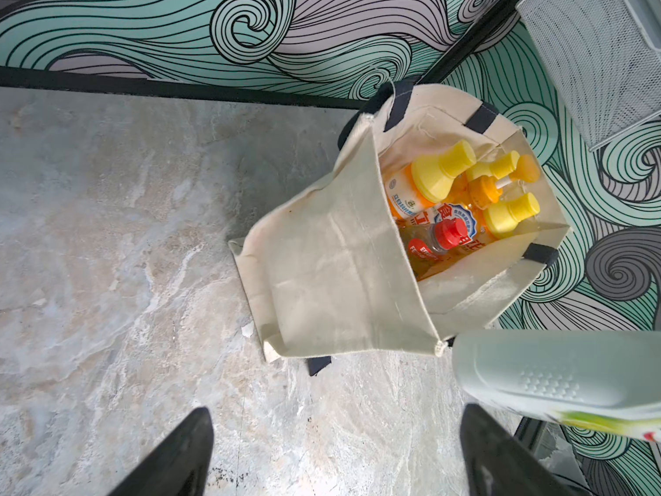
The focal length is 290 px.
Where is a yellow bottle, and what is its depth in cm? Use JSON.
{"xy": [418, 186], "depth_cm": 33.2}
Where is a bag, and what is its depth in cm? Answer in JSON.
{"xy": [334, 292], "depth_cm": 24.5}
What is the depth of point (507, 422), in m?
0.58
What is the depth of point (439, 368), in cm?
52.8
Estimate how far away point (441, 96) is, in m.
0.32
